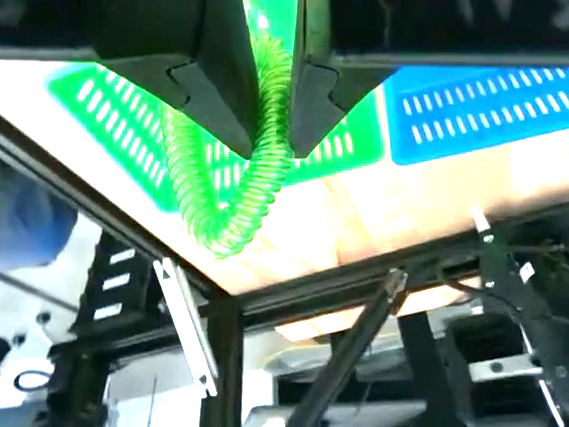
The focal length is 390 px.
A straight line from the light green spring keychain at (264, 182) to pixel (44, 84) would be 6 inches long.
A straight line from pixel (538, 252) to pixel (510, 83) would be 8 inches long.
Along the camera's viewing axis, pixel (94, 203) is 13 inches out.
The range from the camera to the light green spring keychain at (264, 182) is 4 inches.
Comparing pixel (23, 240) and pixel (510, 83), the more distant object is pixel (23, 240).
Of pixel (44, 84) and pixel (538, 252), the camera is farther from pixel (538, 252).
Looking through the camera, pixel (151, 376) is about 120 inches away.
